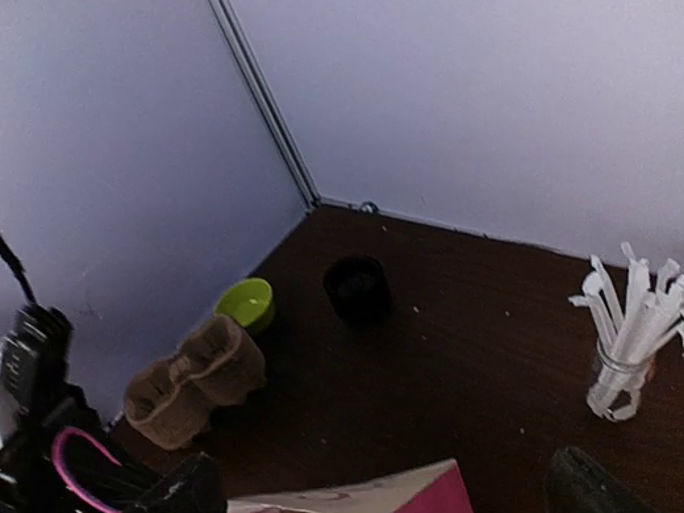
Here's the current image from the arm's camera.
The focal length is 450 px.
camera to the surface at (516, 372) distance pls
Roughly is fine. 52 centimetres
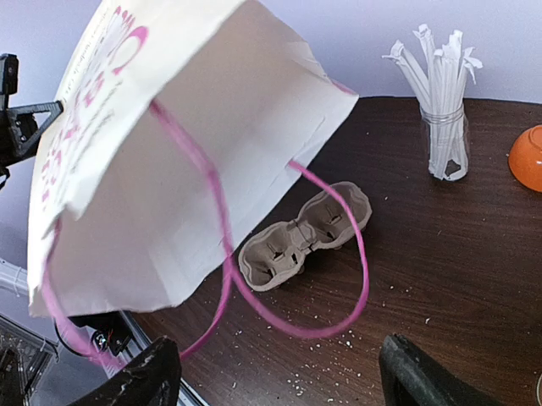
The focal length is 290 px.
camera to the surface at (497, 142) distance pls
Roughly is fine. 38 centimetres
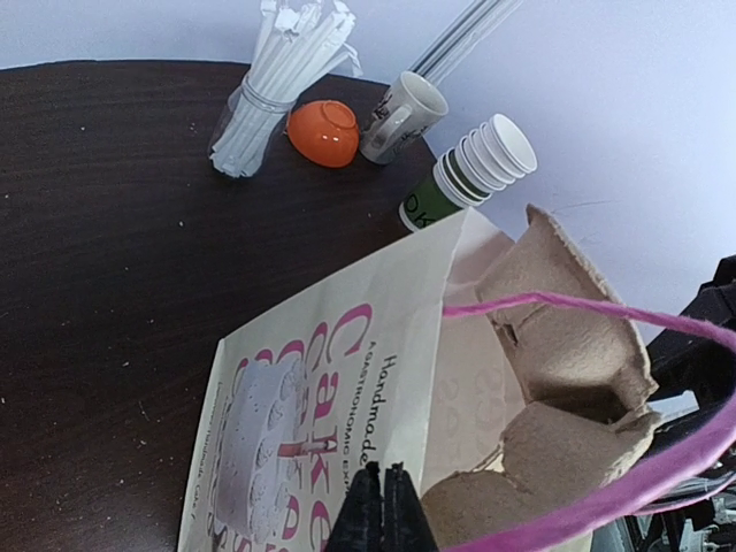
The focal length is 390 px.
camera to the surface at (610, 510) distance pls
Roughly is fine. 8 centimetres
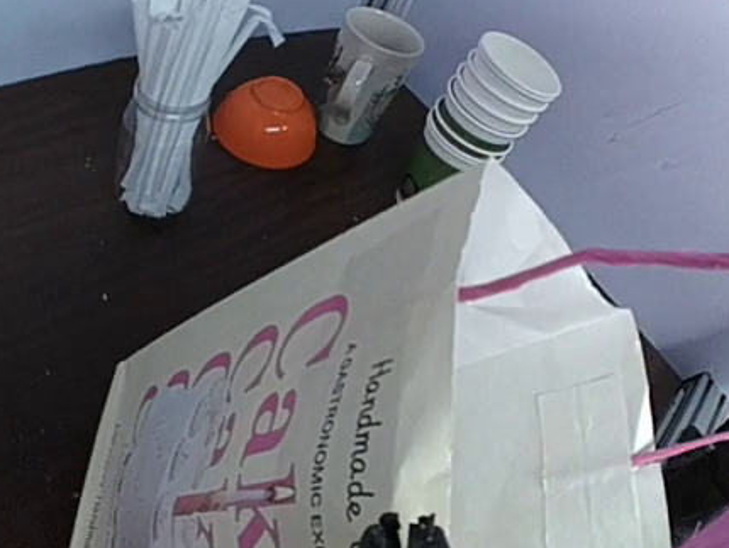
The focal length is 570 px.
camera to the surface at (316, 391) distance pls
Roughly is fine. 16 centimetres
